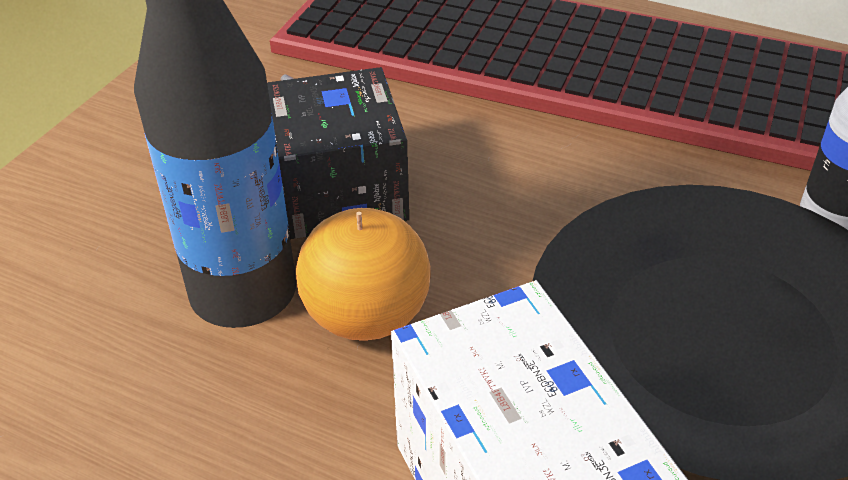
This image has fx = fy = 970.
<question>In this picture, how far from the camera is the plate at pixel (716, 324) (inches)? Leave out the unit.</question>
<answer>20.1</answer>
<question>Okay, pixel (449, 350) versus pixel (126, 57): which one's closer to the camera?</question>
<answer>pixel (449, 350)</answer>
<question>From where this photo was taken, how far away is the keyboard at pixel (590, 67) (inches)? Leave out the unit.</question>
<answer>26.1</answer>
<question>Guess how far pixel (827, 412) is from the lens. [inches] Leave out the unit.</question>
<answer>18.3</answer>
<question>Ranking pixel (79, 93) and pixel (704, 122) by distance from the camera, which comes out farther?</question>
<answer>pixel (79, 93)</answer>
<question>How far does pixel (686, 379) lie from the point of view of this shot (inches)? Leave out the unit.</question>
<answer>19.0</answer>
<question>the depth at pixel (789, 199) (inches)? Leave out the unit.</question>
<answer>23.1</answer>
